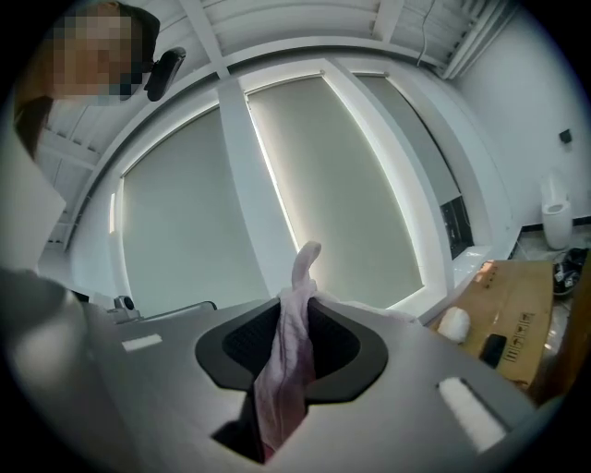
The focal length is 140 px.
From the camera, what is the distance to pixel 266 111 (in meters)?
0.909

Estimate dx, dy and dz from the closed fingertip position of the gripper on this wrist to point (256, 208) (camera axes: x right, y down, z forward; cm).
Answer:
(-19.6, -16.7, 58.7)

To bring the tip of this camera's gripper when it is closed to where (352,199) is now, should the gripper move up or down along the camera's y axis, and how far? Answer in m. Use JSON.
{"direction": "up", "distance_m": 0.252}

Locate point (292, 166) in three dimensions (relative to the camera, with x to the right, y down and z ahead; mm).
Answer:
(-24, -417, 864)

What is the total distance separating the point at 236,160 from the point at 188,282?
2.878 ft

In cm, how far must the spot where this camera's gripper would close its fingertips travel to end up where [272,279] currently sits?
59.5

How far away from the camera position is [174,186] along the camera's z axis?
0.870 meters

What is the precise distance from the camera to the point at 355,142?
2.829ft

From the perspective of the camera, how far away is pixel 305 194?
0.848 meters

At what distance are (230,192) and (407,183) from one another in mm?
1136

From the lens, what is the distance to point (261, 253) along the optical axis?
26.57 inches

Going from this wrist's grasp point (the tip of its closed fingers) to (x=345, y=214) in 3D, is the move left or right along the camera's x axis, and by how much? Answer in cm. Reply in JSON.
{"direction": "right", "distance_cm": 31.5}

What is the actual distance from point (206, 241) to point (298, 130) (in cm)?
100.3

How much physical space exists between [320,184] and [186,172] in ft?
3.332

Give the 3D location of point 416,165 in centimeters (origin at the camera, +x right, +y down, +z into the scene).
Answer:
(72.1, -38.6, 63.1)

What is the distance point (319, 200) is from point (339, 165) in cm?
28.0

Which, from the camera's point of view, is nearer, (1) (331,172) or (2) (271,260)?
(2) (271,260)

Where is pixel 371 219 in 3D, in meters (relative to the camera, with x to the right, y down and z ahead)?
(0.482, -0.071, 0.823)

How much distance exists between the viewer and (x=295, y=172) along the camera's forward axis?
861mm

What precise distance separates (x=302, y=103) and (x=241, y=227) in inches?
42.73

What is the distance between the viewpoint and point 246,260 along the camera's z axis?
813 mm

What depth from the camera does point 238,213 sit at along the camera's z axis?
2.745 feet

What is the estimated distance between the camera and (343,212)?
0.832 metres

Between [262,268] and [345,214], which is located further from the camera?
[345,214]
